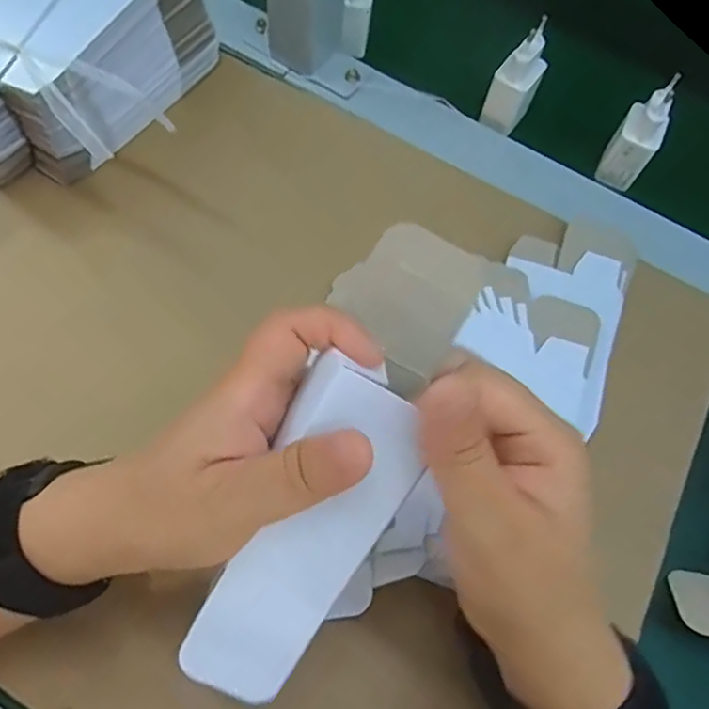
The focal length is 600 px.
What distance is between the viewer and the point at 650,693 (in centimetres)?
20.1

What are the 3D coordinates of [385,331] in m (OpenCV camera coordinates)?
(0.011, -0.008, 0.222)

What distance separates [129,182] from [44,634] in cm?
27.4

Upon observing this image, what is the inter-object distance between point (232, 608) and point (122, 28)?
0.330 m

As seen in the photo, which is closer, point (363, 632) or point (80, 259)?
point (363, 632)

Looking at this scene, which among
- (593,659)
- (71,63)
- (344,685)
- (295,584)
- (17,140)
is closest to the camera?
(593,659)

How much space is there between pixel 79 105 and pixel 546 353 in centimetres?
30.8

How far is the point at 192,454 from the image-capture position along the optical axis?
0.197 metres

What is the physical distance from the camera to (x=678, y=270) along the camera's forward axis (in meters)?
0.399

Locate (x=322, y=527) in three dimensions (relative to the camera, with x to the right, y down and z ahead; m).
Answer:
(-0.011, 0.061, 0.215)

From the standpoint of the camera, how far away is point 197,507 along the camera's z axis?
19.0 cm

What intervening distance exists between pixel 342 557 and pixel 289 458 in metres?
0.049

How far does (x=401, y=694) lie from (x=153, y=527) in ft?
0.553

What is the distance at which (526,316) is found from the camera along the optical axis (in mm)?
363

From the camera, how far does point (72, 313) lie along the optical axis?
0.394m

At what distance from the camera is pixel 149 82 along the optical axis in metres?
0.394

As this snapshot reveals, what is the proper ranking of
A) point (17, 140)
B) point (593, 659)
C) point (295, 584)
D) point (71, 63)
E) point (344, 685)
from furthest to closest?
point (17, 140)
point (71, 63)
point (344, 685)
point (295, 584)
point (593, 659)

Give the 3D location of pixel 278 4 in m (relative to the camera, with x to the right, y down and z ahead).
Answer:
(-0.053, -0.244, 0.421)

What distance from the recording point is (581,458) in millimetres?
190

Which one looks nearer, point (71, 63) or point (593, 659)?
point (593, 659)

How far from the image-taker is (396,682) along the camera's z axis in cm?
29.3

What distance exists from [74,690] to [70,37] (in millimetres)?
336

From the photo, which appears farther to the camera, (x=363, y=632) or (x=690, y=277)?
(x=690, y=277)
